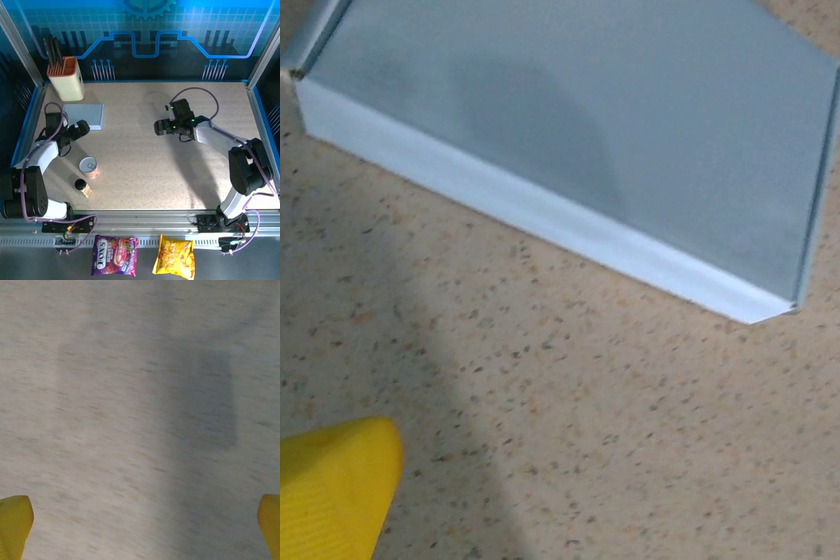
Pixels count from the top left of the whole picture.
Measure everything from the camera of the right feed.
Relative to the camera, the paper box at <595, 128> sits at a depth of 17 cm.
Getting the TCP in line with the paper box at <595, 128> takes 1 cm to the left and 5 cm up.
